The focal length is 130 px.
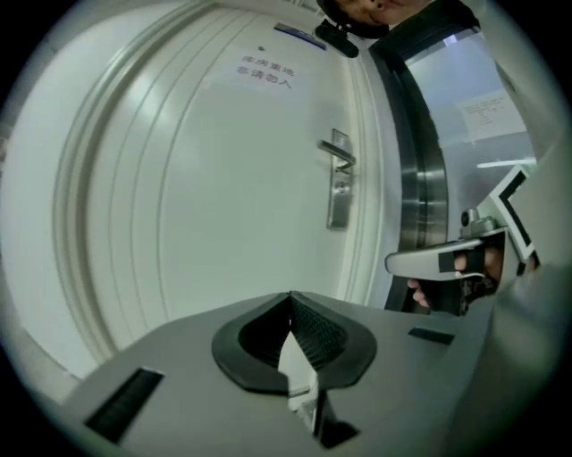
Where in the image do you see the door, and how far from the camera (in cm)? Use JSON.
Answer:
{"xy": [206, 196], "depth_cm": 29.3}

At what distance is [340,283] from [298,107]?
0.62 meters

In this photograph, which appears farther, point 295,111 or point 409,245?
point 409,245

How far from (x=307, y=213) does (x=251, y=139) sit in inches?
10.40

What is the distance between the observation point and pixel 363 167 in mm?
396

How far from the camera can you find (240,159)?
1.045 ft

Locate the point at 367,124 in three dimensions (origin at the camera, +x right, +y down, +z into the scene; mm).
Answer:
(307, -397, 395)

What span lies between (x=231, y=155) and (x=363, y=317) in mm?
390

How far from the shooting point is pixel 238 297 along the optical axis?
324mm

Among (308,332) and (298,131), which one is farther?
(298,131)

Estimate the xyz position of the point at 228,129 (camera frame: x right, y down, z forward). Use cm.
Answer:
(-15.9, -26.6, 30.0)

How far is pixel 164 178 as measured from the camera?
251mm

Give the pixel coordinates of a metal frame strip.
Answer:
(421,178)

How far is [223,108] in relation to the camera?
0.946 feet

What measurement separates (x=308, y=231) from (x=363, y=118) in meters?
0.49

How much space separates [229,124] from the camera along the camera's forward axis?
0.983ft

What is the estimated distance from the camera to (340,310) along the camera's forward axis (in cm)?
7.2

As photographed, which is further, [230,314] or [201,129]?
[201,129]

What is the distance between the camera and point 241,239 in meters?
0.33
